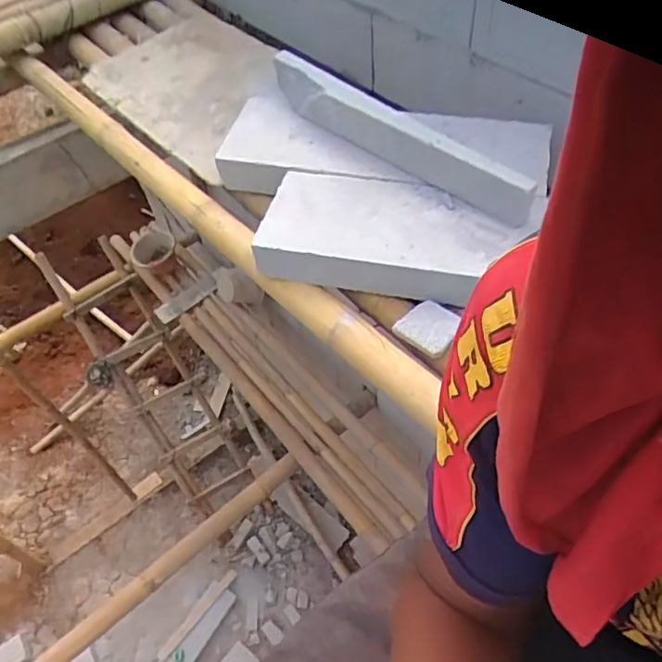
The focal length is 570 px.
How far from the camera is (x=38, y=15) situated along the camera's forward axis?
1525 millimetres

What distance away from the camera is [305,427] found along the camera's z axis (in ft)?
8.727

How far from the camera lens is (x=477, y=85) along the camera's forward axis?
3.846ft

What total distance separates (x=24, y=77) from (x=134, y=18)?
1.195 ft

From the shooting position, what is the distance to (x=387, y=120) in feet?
3.229

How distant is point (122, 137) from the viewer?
129.5cm

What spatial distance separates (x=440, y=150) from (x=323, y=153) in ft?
0.799

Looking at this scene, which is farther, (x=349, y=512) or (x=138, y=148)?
(x=349, y=512)

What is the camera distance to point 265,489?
2.648 m

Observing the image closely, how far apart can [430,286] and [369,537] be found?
1785 millimetres

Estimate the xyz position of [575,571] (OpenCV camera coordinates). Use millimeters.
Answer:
(112, 110, 261)

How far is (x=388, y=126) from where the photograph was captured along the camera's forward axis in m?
0.986

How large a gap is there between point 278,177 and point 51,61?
1.069 metres

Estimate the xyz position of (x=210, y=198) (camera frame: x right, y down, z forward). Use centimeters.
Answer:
(-24.1, -26.3, 113.4)

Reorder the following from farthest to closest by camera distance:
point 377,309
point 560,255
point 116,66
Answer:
point 116,66, point 377,309, point 560,255

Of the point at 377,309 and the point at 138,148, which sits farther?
the point at 138,148

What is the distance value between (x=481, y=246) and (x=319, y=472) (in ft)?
6.135

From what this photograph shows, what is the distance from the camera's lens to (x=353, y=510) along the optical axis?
8.059 feet

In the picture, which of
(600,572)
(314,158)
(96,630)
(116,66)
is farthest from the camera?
(96,630)

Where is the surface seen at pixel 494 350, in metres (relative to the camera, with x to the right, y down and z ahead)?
(0.073, 0.009, 0.255)

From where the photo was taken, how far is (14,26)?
1557mm

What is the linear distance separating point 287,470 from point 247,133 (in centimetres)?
195.8

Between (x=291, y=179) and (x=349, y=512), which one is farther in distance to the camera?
(x=349, y=512)
